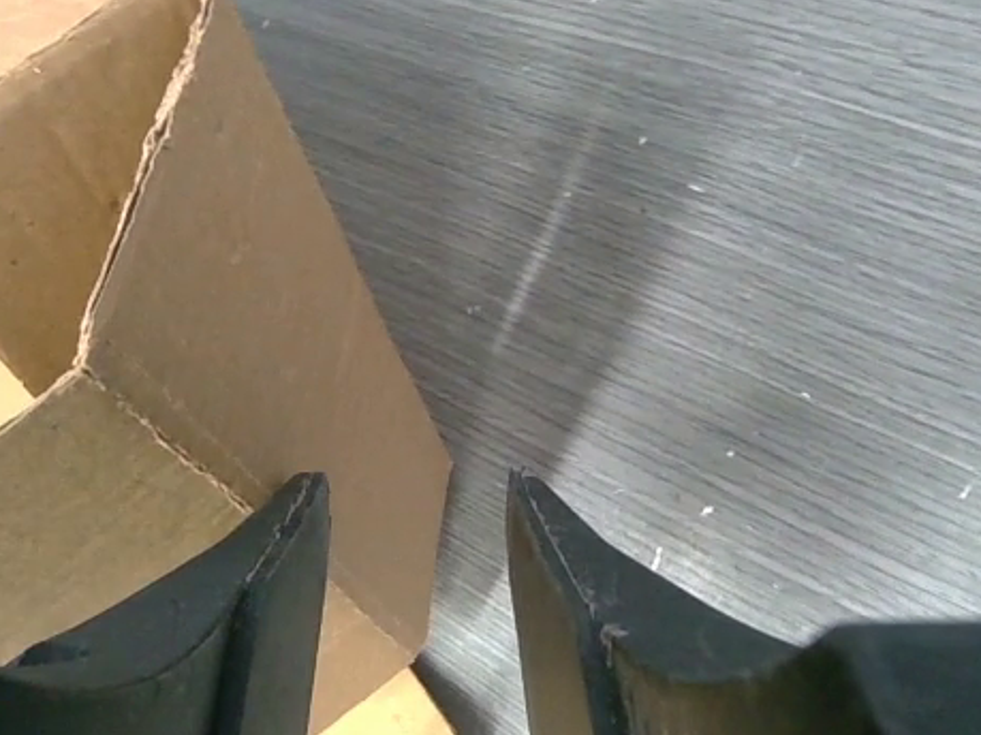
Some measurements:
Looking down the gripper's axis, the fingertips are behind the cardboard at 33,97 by 2.7 cm.
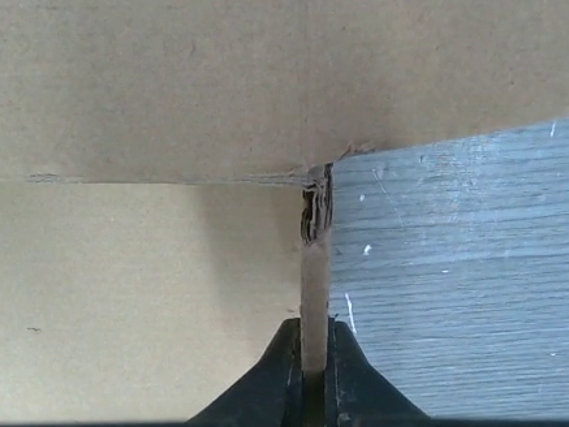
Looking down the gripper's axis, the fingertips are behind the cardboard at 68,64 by 4.3 cm.
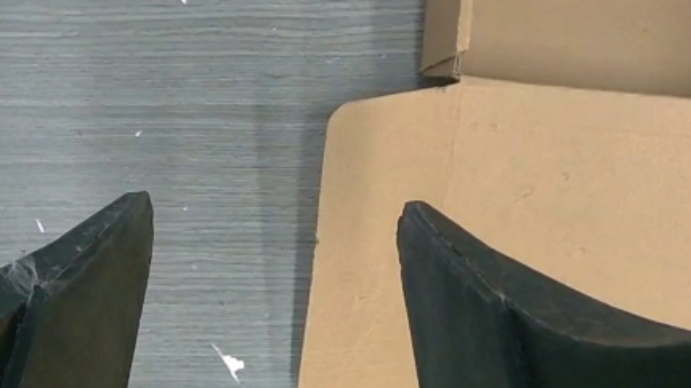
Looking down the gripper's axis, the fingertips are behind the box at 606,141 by 8.8 cm.
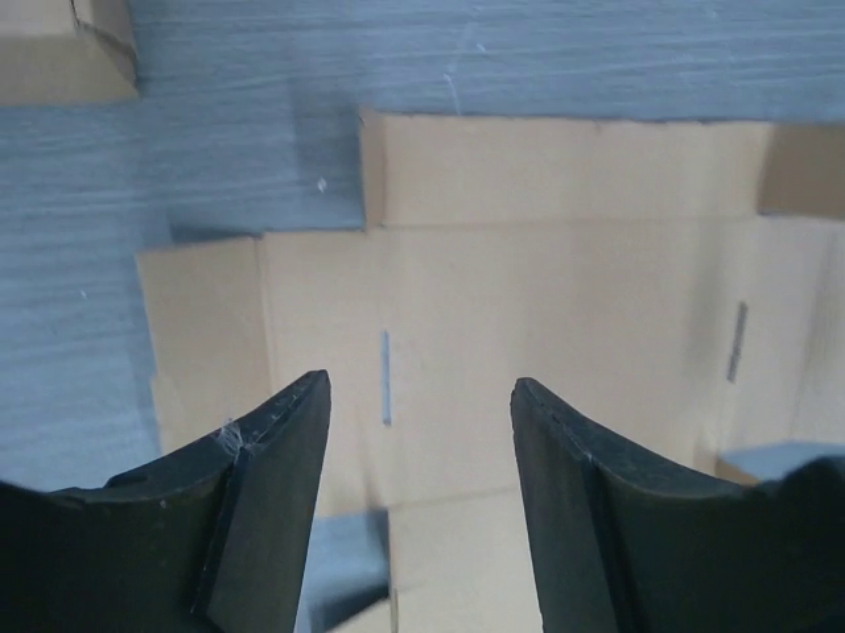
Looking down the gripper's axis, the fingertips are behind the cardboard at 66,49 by 11.5 cm.
